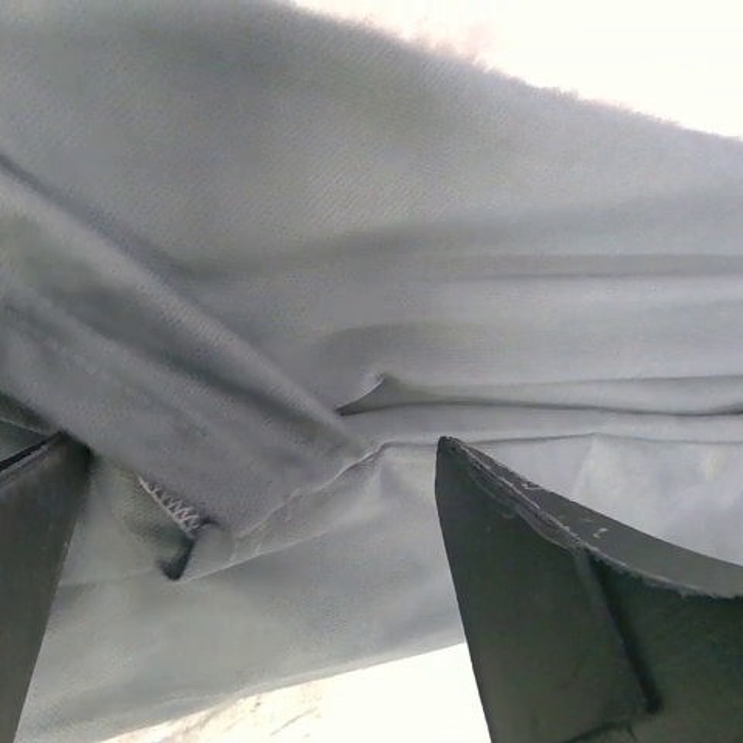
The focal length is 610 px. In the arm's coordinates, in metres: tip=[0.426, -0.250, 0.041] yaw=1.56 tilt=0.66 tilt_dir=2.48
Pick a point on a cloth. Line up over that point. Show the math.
Cloth: pixel (256, 246)
Going straight down, the gripper lands at: (241, 427)
Gap right in the picture ≈ 0.009 m
Gap up in the picture ≈ 0.045 m
Picture right, in the arm's axes = (cos(yaw), sin(yaw)) = (cos(1.56), sin(1.56)) = (0.011, 1.000)
Picture up, in the arm's axes = (-sin(yaw), cos(yaw)) = (-1.000, 0.011)
Move = gap right * picture right + gap up * picture up = 0.009 * (0.011, 1.000) + 0.045 * (-1.000, 0.011) = (-0.045, 0.009) m
Goal = tip + move = (0.426, -0.250) + (-0.045, 0.009) = (0.381, -0.241) m
Length of the move = sqrt((-0.045)^2 + 0.009^2) = 0.046 m
Lined up before the move (within 0.02 m)? 0.046 >= 0.02, so no
